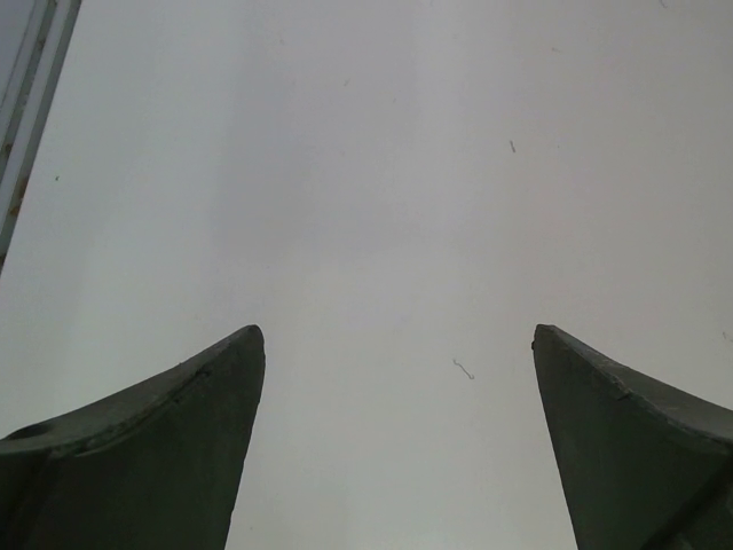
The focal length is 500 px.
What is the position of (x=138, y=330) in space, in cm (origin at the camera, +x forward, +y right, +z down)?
(37.8, -16.8, 4.1)

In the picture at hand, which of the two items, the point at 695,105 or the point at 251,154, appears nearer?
the point at 251,154

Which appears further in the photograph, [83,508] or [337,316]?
[337,316]

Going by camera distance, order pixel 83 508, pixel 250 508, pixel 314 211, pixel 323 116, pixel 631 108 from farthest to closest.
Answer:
pixel 631 108 > pixel 323 116 > pixel 314 211 > pixel 250 508 > pixel 83 508

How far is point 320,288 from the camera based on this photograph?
398 mm

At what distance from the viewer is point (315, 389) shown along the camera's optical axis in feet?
1.23

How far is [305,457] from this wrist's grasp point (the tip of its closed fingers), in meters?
0.25

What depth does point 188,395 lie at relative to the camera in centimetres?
9.9

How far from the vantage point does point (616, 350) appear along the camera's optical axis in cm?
40.2

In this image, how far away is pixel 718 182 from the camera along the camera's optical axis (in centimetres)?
45.9

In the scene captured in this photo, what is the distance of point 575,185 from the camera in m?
0.45

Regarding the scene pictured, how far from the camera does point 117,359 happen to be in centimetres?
37.1

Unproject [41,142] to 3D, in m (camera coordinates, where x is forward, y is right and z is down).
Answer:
(0.416, -0.260, -0.106)

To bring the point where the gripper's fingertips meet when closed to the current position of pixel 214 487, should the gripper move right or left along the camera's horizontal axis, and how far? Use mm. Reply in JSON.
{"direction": "left", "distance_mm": 44}

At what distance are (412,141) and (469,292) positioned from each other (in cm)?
14.6

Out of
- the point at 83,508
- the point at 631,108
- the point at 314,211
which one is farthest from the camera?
the point at 631,108

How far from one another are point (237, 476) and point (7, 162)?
0.41m

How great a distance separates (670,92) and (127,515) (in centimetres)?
58.4

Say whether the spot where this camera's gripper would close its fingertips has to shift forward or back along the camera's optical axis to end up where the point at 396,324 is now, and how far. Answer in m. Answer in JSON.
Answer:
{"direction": "forward", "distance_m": 0.245}

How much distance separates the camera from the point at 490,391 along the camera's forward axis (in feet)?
1.26

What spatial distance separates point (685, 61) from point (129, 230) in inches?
22.33

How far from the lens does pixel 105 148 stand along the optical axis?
16.45 inches

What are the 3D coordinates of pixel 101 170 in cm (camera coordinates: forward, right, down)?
(41.2, -21.1, -8.4)

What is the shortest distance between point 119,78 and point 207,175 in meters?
0.12

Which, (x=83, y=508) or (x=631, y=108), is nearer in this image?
(x=83, y=508)

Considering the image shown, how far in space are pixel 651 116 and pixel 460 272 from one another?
0.27 metres

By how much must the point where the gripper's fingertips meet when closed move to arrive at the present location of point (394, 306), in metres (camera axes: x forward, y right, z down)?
(0.249, 0.013, 0.007)
